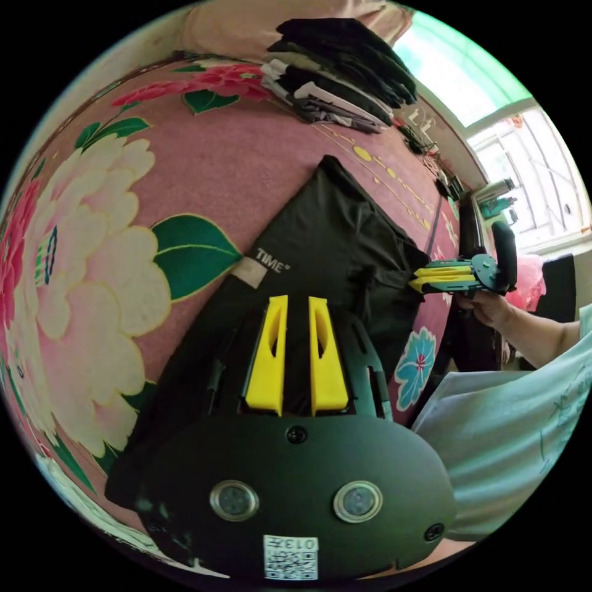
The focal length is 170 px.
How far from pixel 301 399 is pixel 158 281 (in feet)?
0.780

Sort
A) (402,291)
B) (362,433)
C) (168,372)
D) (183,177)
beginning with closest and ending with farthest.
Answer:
(362,433), (168,372), (183,177), (402,291)

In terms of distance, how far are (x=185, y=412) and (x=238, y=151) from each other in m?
0.416

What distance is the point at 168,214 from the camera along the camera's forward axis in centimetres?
18.7

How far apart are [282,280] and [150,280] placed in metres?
0.173

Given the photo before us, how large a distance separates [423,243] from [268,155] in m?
0.439

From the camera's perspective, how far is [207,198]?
8.23 inches

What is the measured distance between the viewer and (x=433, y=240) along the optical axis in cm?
42.2

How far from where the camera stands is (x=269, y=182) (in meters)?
0.247

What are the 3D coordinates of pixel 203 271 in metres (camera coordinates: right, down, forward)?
(-0.118, -0.037, 0.197)

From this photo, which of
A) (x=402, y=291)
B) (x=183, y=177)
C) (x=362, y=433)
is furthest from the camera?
(x=402, y=291)

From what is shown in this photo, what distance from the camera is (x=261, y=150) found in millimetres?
252

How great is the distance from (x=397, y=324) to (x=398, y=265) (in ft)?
0.387

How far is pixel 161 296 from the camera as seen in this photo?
0.175 metres

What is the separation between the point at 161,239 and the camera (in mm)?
181

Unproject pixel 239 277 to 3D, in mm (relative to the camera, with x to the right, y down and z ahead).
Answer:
(-70, -29, 201)

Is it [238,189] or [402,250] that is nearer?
[238,189]

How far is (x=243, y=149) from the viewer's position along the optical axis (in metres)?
0.240

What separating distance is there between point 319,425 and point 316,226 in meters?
0.262

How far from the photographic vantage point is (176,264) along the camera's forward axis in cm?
18.5

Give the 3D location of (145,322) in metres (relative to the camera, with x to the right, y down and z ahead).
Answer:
(-0.187, 0.026, 0.163)

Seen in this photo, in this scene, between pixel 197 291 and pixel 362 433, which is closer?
pixel 362 433

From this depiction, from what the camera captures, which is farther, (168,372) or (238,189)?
(238,189)
